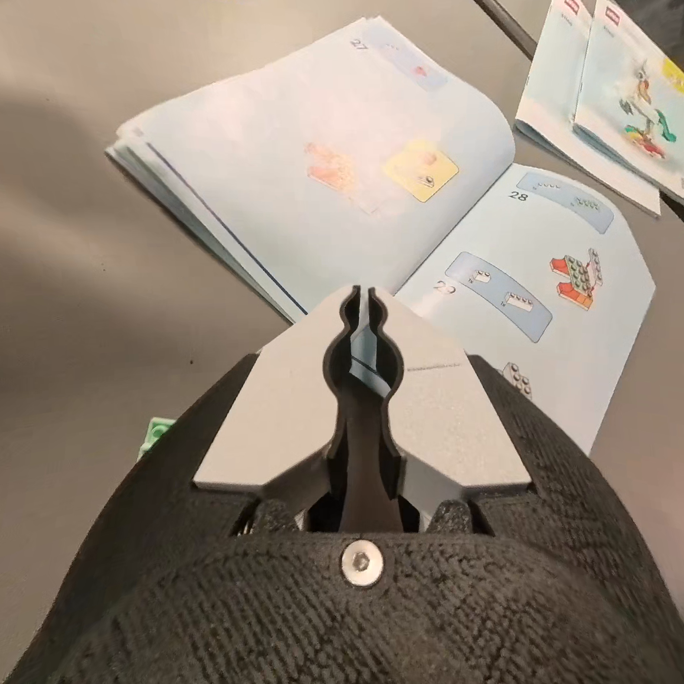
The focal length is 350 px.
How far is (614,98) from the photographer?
0.240m

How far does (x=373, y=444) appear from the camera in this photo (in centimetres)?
14.4

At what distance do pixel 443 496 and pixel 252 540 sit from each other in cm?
3.4

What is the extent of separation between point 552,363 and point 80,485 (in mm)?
187

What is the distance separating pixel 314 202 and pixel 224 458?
121 millimetres

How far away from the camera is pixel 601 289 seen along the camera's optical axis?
174mm

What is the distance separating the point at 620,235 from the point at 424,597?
22.3 cm

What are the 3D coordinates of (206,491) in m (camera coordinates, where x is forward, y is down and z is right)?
(0.068, 0.027, -0.024)

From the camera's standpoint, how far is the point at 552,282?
0.165 metres

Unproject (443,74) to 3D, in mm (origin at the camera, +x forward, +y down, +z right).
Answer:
(202, -166, 64)

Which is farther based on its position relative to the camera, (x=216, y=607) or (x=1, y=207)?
(x=1, y=207)

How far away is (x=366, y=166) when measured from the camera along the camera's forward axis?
168mm

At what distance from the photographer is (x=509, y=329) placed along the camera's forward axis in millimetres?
154

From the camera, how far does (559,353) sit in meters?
0.158

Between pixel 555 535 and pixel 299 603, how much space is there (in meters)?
0.041

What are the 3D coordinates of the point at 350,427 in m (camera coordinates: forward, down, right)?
(0.143, 0.034, 0.004)

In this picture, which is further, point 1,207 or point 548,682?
point 1,207

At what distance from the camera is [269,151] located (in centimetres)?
16.0

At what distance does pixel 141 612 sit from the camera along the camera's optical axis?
5.0 cm

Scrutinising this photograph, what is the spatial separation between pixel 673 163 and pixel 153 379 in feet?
1.235
